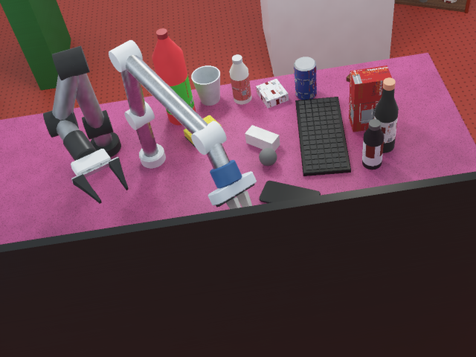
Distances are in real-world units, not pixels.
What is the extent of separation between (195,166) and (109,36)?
2096mm

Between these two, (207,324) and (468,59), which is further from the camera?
(468,59)

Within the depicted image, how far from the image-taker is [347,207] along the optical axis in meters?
1.243

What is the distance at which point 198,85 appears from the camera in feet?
6.064

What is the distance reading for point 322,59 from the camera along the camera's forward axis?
10.196 ft

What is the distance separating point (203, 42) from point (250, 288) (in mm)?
2262

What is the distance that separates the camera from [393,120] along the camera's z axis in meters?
1.617

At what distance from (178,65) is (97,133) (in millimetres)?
301

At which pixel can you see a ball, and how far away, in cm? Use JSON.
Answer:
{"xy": [268, 157], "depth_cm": 168.3}

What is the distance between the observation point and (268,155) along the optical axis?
1.683 m

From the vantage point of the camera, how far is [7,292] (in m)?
1.343

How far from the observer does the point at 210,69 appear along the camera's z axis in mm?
1896

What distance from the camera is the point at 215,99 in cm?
190.1

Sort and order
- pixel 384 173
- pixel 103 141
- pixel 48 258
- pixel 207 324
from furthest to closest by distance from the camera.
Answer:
pixel 103 141
pixel 384 173
pixel 207 324
pixel 48 258

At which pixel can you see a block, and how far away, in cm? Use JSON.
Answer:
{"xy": [262, 138], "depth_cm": 173.8}

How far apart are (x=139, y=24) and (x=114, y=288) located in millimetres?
2552

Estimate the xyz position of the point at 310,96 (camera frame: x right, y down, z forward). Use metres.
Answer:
(0.221, -0.250, 1.866)

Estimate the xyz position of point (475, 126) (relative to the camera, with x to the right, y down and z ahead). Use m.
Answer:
(1.077, -0.238, 2.779)

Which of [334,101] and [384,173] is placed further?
[334,101]
